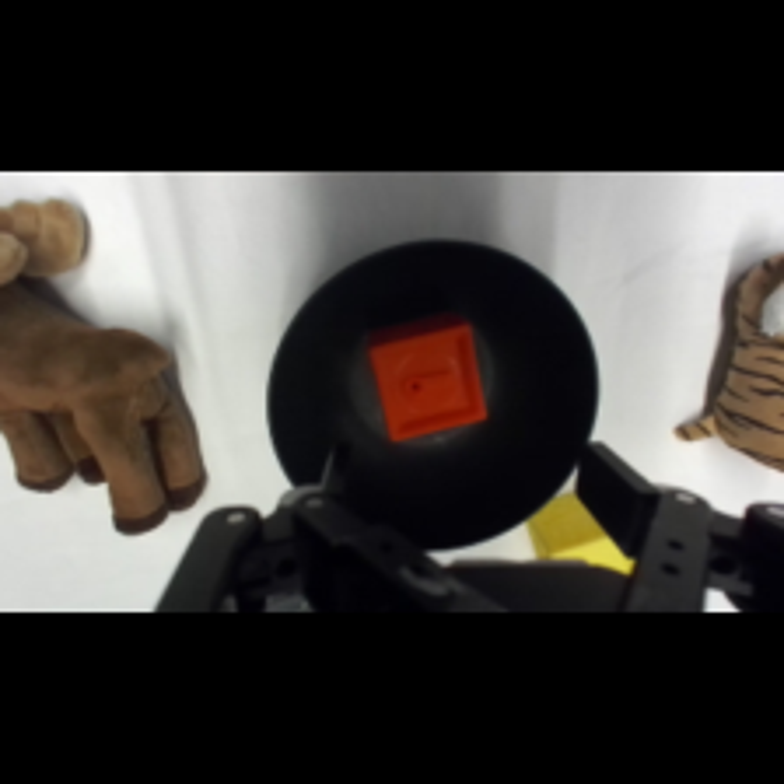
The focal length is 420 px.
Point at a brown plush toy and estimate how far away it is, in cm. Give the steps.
Location: (89, 393)
Endpoints: (30, 206), (130, 534)
Apparent span = √((130 − 30)² + (534 − 206)²) = 343 px
Actual span ≈ 19.4 cm
Distance from the camera = focal length × actual span ÷ apparent span = 420 × 19.4 ÷ 343 = 23.8 cm
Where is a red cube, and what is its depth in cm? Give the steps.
Location: (425, 379)
Endpoints: (379, 389), (478, 364)
Apparent span = √((478 − 379)² + (389 − 364)²) = 102 px
Actual span ≈ 5.5 cm
Distance from the camera = focal length × actual span ÷ apparent span = 420 × 5.5 ÷ 102 = 22.6 cm
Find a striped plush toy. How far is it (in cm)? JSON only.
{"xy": [743, 358], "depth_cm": 26.2}
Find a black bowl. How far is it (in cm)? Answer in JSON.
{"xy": [309, 376], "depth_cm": 24.9}
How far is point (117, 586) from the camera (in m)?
0.33
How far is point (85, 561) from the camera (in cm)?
32.1
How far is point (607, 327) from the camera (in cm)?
27.7
